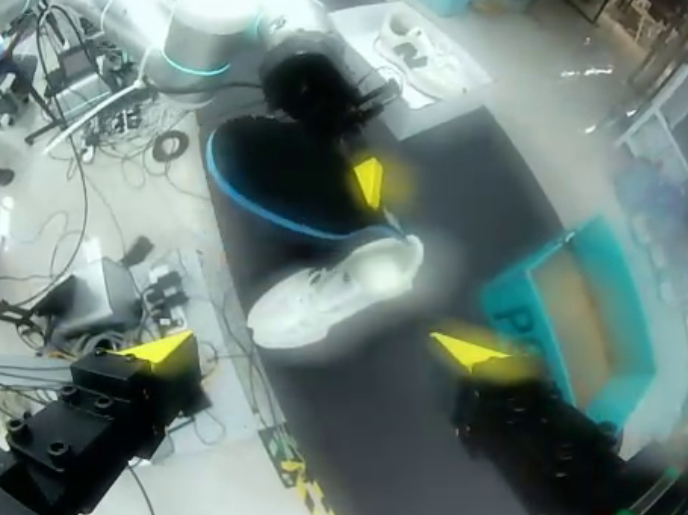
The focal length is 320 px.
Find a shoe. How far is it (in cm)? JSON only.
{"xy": [334, 287], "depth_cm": 41.2}
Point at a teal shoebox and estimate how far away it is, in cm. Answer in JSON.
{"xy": [576, 311], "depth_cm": 50.3}
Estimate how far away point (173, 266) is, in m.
1.179
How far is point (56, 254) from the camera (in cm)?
129.2
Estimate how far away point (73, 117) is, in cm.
148.5
